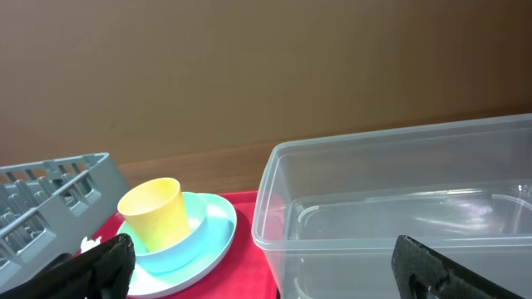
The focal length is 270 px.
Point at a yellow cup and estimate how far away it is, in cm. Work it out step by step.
Pixel: (152, 210)
Edges: (131, 227), (183, 201)
Apparent size = sqrt((183 - 131)^2 + (227 - 201)^2) = 58 px
True size: about 6.4 cm
Distance = focal length * true size / apparent size = 270 * 6.4 / 58 = 29.8 cm
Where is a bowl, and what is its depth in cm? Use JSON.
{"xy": [163, 261], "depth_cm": 30.1}
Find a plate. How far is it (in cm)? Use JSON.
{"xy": [150, 286], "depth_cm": 30.5}
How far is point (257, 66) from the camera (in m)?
0.56
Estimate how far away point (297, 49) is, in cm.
54.1
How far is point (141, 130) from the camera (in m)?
0.66
